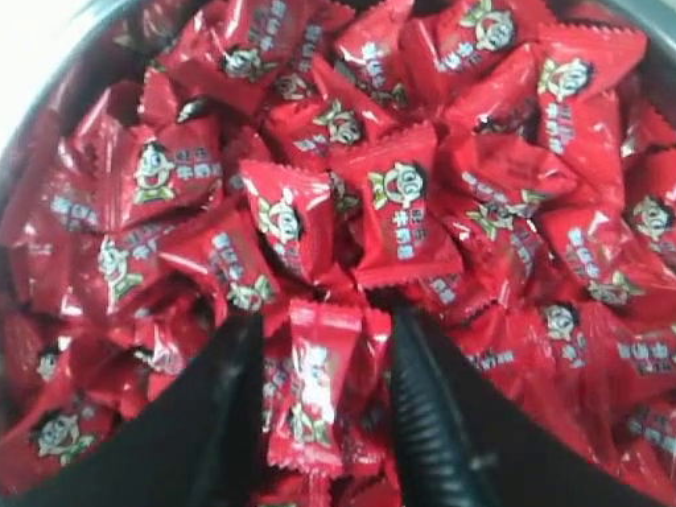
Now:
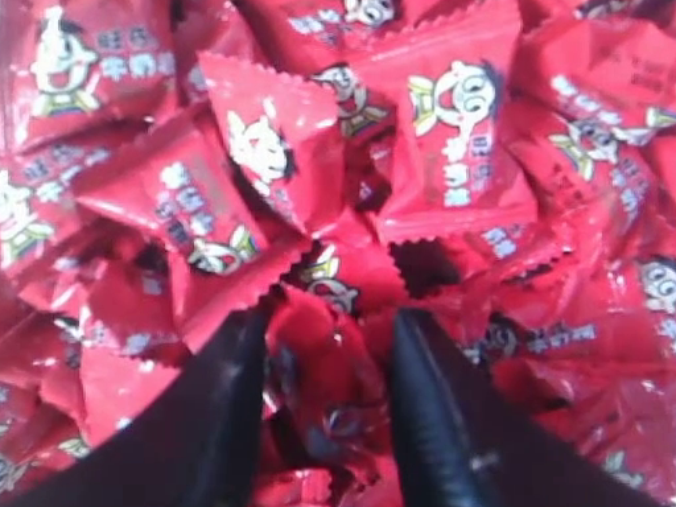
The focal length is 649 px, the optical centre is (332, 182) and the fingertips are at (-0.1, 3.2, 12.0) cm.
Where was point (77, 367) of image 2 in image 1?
[146, 390]
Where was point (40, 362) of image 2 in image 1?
[120, 386]
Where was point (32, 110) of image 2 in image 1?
[133, 200]
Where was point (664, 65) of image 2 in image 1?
[528, 162]
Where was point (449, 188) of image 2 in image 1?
[399, 245]
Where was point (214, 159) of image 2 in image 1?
[247, 231]
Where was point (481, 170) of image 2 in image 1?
[419, 232]
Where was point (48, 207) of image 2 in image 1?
[139, 263]
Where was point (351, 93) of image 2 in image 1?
[335, 187]
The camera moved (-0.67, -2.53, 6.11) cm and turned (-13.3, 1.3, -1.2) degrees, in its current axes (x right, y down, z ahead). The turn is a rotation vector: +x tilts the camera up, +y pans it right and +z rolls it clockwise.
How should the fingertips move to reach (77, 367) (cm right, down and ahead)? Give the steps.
In image 1: (146, 390)
Lens distortion: small
Corrected for the turn = (146, 390) rotated by (13.3, -1.3, 1.2) degrees = (136, 230)
Parallax in y = 230 - 367 = -137 px
Pixels from centre = 230 - 182 = 48 px
Depth = (focal length * move down - pixels from centre * move ahead) / parallax = (649 * (-2.53) - 48 * 6.11) / (-137) = (-1641.97 - 293.28) / (-137) = -1935.25 / (-137) = 14.1 cm
Right of the camera = (x - centre x) * depth / focal length = (77 - 332) * 14.1 / 649 = -5.5 cm
Down from the camera = (y - centre y) * depth / focal length = (367 - 182) * 14.1 / 649 = 4.0 cm
From the fingertips = (right, down, depth) - fingertips = (-5.5, 4.0, 14.1) - (-0.1, 3.2, 12.0) = (-5.4, 0.8, 2.1) cm
Between the fingers? no
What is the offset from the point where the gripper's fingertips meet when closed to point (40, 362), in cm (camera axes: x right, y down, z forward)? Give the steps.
In image 1: (120, 386)
Lens distortion: small
Corrected for the turn = (120, 386) rotated by (13.3, -1.3, 1.2) degrees = (111, 226)
Parallax in y = 226 - 362 = -136 px
Pixels from centre = 226 - 182 = 44 px
Depth = (focal length * move down - pixels from centre * move ahead) / parallax = (649 * (-2.53) - 44 * 6.11) / (-136) = (-1641.97 - 268.84) / (-136) = -1910.81 / (-136) = 14.1 cm
Right of the camera = (x - centre x) * depth / focal length = (40 - 332) * 14.1 / 649 = -6.3 cm
Down from the camera = (y - centre y) * depth / focal length = (362 - 182) * 14.1 / 649 = 3.9 cm
From the fingertips = (right, down, depth) - fingertips = (-6.3, 3.9, 14.1) - (-0.1, 3.2, 12.0) = (-6.2, 0.7, 2.1) cm
Between the fingers? no
